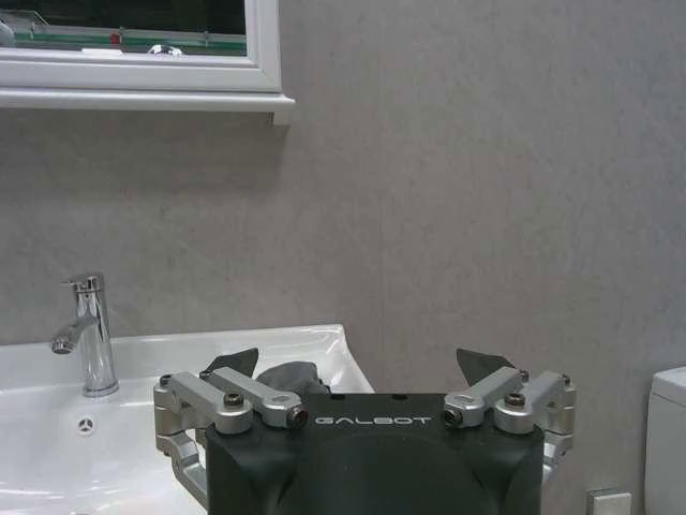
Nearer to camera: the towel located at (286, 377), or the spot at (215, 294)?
The towel located at (286, 377)

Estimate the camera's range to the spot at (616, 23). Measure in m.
0.834 metres

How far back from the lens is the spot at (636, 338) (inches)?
35.6 inches

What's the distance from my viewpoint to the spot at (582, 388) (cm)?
89.3 centimetres

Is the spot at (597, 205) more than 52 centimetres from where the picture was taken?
Yes

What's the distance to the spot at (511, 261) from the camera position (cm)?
84.1 centimetres

